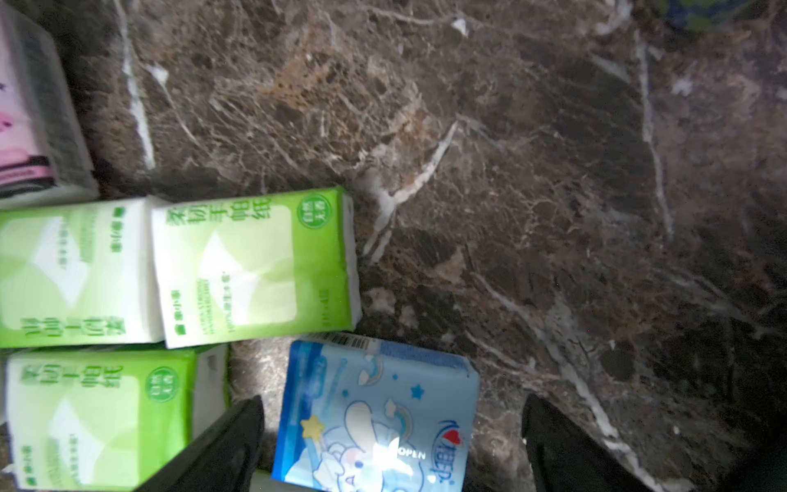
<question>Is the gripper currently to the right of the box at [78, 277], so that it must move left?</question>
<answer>yep</answer>
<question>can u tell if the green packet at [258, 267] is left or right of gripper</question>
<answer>left</answer>
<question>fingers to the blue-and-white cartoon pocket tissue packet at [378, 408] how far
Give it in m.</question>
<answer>0.008 meters</answer>
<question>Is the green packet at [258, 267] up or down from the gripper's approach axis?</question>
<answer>up</answer>
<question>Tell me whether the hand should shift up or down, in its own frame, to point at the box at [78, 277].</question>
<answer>up</answer>
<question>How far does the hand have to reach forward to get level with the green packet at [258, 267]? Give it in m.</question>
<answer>0.024 meters</answer>
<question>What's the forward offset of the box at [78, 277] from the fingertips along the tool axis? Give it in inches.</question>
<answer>0.9 inches</answer>
